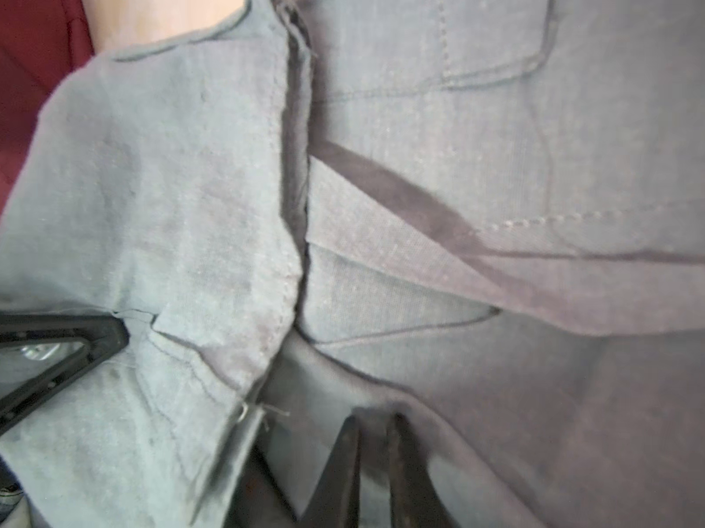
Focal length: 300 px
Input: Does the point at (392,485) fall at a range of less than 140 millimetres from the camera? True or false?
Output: true
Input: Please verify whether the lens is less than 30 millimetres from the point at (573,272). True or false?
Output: false
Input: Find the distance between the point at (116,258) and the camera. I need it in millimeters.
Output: 147
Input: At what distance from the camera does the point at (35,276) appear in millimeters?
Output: 142
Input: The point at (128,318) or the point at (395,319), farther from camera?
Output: point at (128,318)
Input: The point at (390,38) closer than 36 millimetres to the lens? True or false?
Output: false
